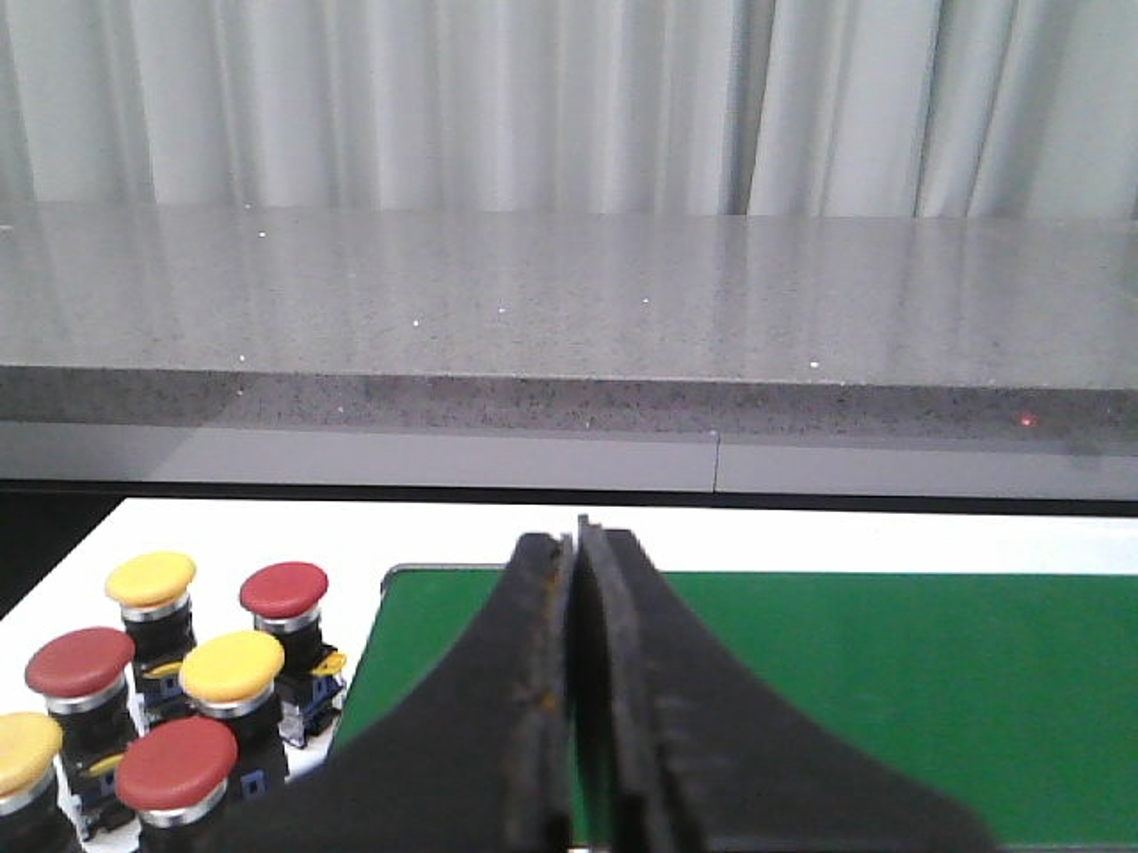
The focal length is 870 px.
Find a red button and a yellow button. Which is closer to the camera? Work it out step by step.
Red button: at (171, 768), depth ≈ 29.5 cm
Yellow button: at (232, 667), depth ≈ 34.3 cm
Depths: 29.5 < 34.3
Answer: red button
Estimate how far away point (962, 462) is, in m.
0.595
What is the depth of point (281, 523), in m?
0.587
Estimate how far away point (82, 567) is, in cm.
53.8
